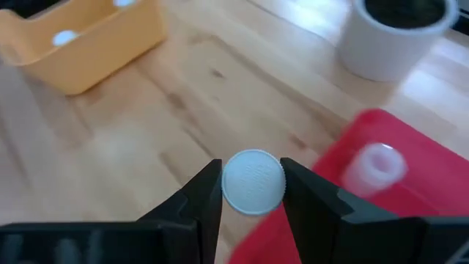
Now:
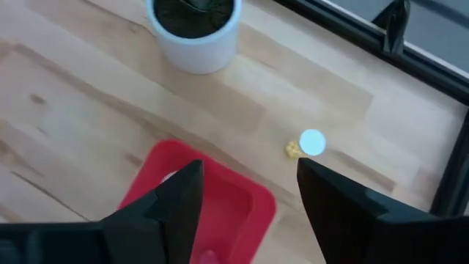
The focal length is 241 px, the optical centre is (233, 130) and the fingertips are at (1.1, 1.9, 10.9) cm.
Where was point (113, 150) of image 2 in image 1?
[278, 129]
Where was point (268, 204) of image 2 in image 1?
out of view
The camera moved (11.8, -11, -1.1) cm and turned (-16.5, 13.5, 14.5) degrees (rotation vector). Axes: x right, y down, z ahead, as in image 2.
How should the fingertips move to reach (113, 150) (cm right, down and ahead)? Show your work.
In image 1: (278, 129)
Lens distortion: small
Corrected for the turn = (278, 129) rotated by (16.5, -13.5, -14.5) degrees = (211, 54)
Parallax in x = 211 − 113 = 98 px
Pixels from centre = 211 − 233 = -22 px
Depth = (focal length × move right − pixels from centre × move ahead) / parallax = (241 × 11.8 − (-22) × (-1.1)) / 98 = (2843.8 − 24.2) / 98 = 2819.6 / 98 = 28.8 cm
Right of the camera = (x − centre x) × depth / focal length = (113 − 233) × 28.8 / 241 = -14.3 cm
Down from the camera = (y − centre y) × depth / focal length = (150 − 130) × 28.8 / 241 = 2.4 cm
Offset = (right, down, depth) − fingertips = (-14.3, 2.4, 28.8) − (1.1, 1.9, 10.9) = (-15.4, 0.5, 17.9) cm
Between the fingers? no
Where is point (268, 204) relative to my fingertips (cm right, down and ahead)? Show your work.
In image 1: out of view, so can't triangulate
Estimated depth ≈ 21.5 cm
Right of the camera = (x − centre x) × depth / focal length = (268 − 233) × 21.5 / 241 = 3.1 cm
Down from the camera = (y − centre y) × depth / focal length = (204 − 130) × 21.5 / 241 = 6.6 cm
Offset = (right, down, depth) − fingertips = (3.1, 6.6, 21.5) − (1.1, 1.9, 10.9) = (2.0, 4.7, 10.6) cm
Between the fingers? no
